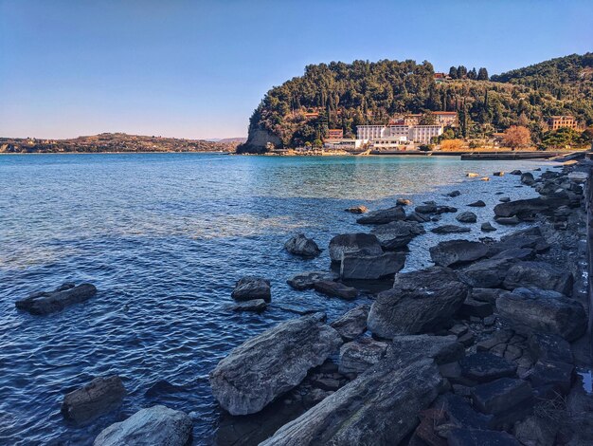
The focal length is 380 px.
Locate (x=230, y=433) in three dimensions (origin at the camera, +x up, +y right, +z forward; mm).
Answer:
(-5133, -1611, 9281)

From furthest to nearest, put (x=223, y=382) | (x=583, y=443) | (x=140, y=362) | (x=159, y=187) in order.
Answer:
(x=159, y=187), (x=140, y=362), (x=223, y=382), (x=583, y=443)

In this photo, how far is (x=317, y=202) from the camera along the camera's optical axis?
47.2 m

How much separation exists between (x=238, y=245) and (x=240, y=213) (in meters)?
14.5

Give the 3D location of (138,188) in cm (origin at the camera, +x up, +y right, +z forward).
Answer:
(630, -2874, 6912)

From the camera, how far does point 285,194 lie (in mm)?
57000

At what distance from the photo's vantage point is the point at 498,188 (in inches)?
2361

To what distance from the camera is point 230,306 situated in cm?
1670

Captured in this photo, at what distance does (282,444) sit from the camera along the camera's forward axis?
7453 millimetres

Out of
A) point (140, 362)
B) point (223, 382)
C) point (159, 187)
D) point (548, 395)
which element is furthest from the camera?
point (159, 187)

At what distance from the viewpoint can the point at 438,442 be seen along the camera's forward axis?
723 centimetres

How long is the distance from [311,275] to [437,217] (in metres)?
21.2

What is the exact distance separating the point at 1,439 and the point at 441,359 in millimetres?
11421

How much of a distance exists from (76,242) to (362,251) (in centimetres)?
2180

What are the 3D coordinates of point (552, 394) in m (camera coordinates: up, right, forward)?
(-3.86, 5.78, 8.55)

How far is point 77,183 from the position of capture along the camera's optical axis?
7856 centimetres

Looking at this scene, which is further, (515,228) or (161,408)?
(515,228)

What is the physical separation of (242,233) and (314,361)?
20858mm

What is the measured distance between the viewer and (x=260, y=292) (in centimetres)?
1761

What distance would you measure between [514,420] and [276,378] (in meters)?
5.65

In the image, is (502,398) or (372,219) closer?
(502,398)

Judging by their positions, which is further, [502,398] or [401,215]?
[401,215]

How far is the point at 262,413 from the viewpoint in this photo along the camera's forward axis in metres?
9.84
